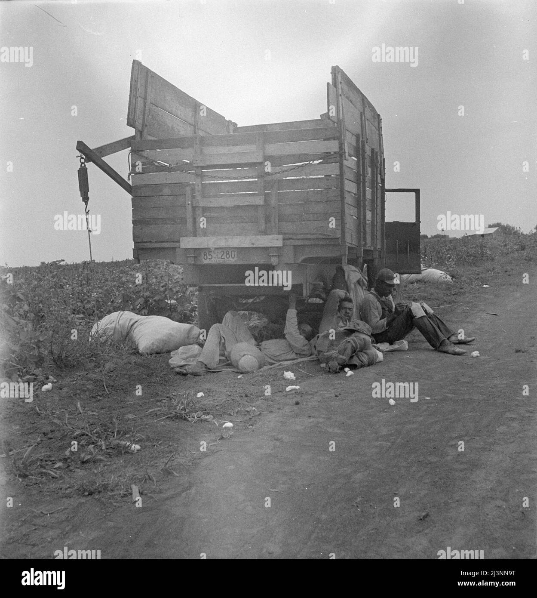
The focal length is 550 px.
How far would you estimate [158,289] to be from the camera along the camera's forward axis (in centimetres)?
873

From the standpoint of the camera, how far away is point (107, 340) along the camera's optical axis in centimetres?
634

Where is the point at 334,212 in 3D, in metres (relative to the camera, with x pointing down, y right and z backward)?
(-0.92, 0.71, -5.88)

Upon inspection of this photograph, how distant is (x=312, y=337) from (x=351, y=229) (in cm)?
145

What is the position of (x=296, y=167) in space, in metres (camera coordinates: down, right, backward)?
(-1.40, 0.30, -5.88)

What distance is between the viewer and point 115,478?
9.83ft

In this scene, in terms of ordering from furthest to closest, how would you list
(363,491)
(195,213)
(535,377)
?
(195,213) > (535,377) > (363,491)

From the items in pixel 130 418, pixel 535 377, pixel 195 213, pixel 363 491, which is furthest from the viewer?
pixel 195 213

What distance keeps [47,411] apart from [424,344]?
471cm

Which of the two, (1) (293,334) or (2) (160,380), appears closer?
(2) (160,380)

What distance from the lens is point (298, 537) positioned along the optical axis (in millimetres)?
2391

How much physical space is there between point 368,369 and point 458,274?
927 cm

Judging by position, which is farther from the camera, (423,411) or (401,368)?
(401,368)

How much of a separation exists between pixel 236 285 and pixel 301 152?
181 cm

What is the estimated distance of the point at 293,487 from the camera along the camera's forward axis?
2896mm

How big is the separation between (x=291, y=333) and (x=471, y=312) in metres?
4.39

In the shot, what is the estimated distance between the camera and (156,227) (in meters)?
6.37

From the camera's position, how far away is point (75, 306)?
8.40m

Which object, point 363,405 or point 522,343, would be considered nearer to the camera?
point 363,405

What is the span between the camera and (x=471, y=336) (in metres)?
7.50

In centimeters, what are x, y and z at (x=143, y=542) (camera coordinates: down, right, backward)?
(104, -54, -236)

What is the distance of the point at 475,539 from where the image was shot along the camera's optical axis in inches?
92.1

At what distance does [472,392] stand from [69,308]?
19.3 ft
